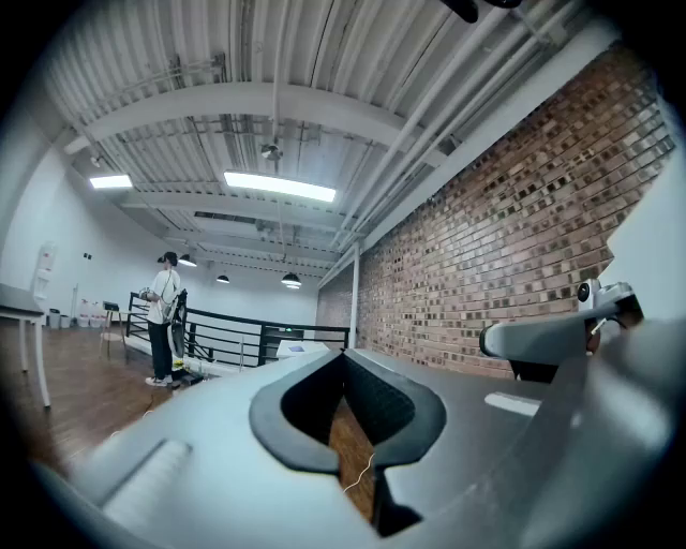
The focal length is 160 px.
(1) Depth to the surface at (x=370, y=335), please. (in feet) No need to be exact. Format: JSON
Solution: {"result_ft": 8}
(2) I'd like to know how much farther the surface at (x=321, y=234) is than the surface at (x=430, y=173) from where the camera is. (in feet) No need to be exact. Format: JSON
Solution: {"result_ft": 7}
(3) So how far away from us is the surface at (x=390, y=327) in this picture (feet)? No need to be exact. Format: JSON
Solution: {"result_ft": 6}
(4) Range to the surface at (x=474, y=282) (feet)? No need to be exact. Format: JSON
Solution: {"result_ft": 3}
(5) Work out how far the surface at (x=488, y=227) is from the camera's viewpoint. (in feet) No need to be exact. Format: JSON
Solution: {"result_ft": 3}
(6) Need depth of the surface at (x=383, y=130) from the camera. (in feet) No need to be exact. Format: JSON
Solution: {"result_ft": 3}
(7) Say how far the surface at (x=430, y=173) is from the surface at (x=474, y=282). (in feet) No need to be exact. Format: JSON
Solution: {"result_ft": 4}
